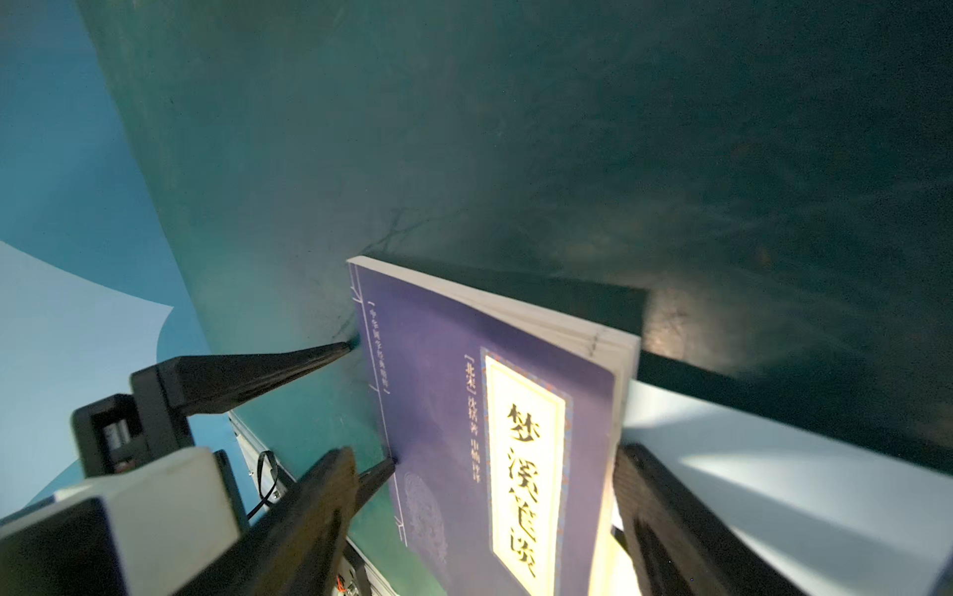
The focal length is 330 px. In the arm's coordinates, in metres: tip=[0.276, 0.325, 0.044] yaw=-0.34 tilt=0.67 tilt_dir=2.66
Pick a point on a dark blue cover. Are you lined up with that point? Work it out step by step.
Dark blue cover: at (432, 330)
Going straight down, the gripper lands at: (519, 427)
Offset right in the image ~ -0.043 m
Offset up in the image ~ 0.019 m
Image right, in the arm's axes = (cos(yaw), sin(yaw)) = (cos(-0.34), sin(-0.34)) = (0.943, -0.333)
Image up, in the arm's axes = (-sin(yaw), cos(yaw)) = (0.333, 0.943)
Move = offset right * image right + offset up * image up = -0.043 * (0.943, -0.333) + 0.019 * (0.333, 0.943) = (-0.034, 0.032) m
New position = tip + move = (0.276, 0.325) + (-0.034, 0.032) = (0.242, 0.357) m
Length of the move = sqrt((-0.034)**2 + 0.032**2) = 0.047 m
Lined up (within 0.02 m)? 0.047 >= 0.02, so no
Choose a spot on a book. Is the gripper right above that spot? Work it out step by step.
Book: at (498, 377)
Going straight down, the gripper lands at: (519, 427)
Offset right in the image ~ -0.009 m
Offset up in the image ~ 0.014 m
Image right, in the arm's axes = (cos(yaw), sin(yaw)) = (cos(-0.34), sin(-0.34)) = (0.943, -0.333)
Image up, in the arm's axes = (-sin(yaw), cos(yaw)) = (0.333, 0.943)
Move = offset right * image right + offset up * image up = -0.009 * (0.943, -0.333) + 0.014 * (0.333, 0.943) = (-0.004, 0.016) m
New position = tip + move = (0.276, 0.325) + (-0.004, 0.016) = (0.272, 0.341) m
Length of the move = sqrt((-0.004)**2 + 0.016**2) = 0.016 m
Lined up (within 0.02 m)? 0.016 < 0.02, so yes
